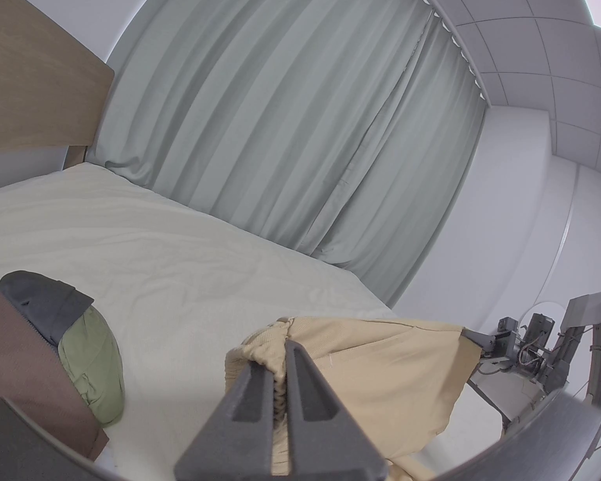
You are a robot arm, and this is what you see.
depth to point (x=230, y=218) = 1.126 m
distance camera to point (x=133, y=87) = 0.595 m
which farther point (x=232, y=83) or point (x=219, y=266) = point (x=232, y=83)
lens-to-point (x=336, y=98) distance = 1.066 m
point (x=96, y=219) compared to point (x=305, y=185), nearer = point (x=96, y=219)
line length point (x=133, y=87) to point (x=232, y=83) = 0.495 m
